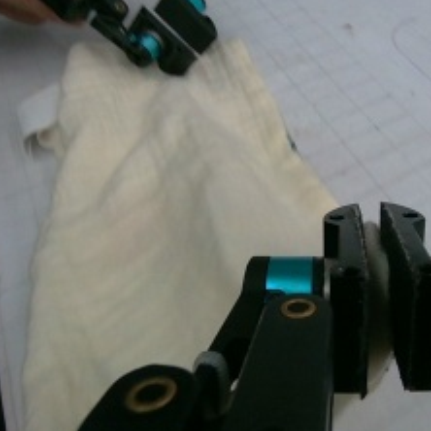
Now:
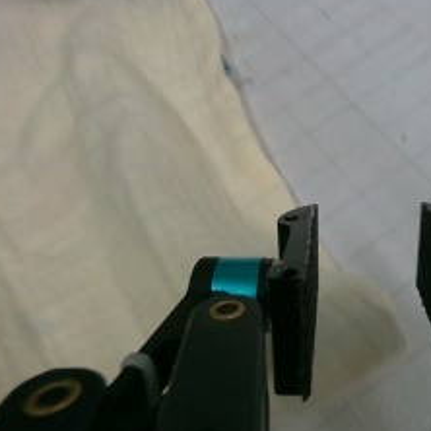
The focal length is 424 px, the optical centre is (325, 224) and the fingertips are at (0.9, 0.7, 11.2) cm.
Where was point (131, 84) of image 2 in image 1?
[210, 145]
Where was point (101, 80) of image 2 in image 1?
[186, 142]
